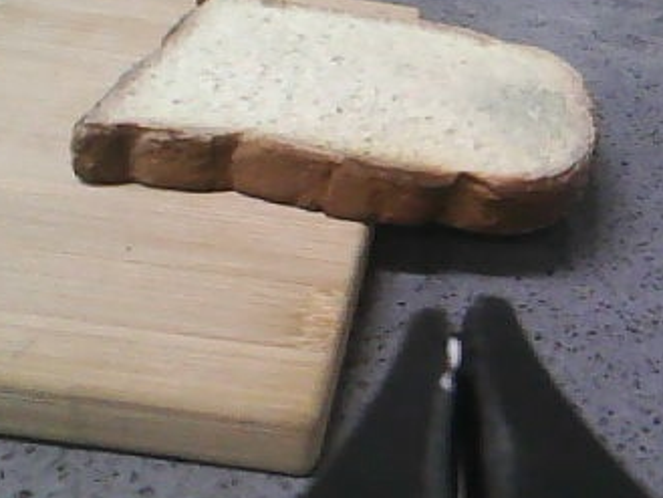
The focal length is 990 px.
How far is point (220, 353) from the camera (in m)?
0.208
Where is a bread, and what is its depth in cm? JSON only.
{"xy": [369, 119], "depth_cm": 27.8}
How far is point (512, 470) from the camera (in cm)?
7.8
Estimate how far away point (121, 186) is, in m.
0.260
